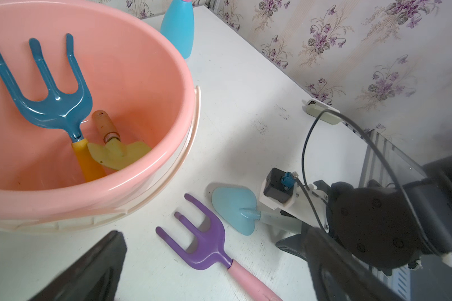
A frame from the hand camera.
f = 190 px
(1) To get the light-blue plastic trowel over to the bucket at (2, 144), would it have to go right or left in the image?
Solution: Left
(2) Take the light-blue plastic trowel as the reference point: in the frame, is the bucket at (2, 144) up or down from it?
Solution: Up
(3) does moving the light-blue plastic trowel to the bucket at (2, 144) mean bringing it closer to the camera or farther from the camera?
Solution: Closer
